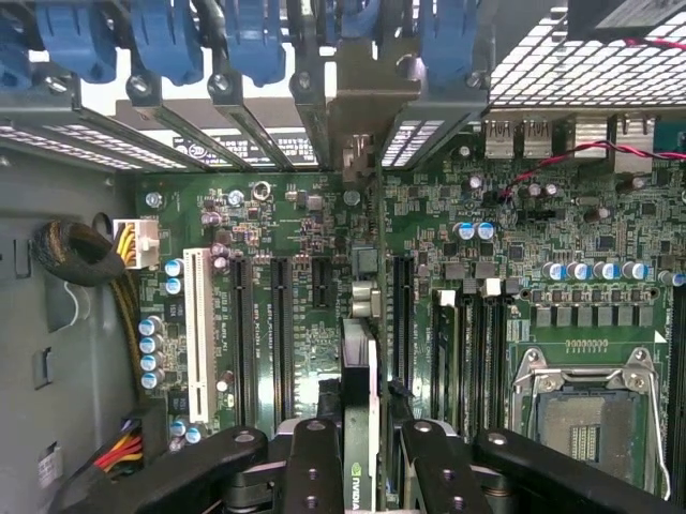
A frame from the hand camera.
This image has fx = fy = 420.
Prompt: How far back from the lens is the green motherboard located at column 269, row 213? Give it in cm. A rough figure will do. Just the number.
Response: 21

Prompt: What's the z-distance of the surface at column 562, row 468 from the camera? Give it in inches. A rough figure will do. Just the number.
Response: 3

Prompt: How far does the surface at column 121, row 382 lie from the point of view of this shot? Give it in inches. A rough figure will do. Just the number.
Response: 8

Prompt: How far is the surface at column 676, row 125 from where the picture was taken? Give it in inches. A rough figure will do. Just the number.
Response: 8

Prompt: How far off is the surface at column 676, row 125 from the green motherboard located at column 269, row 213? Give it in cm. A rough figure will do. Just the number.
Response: 20

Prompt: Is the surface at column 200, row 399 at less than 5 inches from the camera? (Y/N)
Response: N

